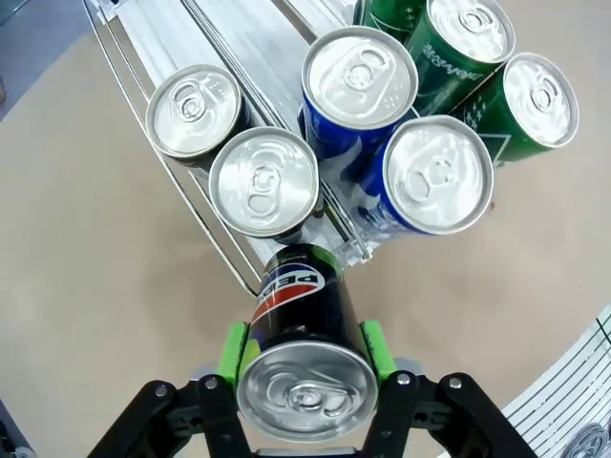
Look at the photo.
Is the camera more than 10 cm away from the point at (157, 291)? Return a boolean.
true
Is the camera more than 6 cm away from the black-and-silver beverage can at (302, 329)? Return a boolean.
true
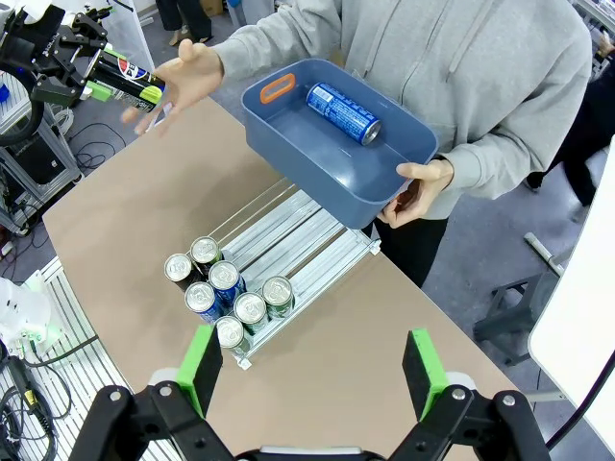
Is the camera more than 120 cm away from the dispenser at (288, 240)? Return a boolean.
false
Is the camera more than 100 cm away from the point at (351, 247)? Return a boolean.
false
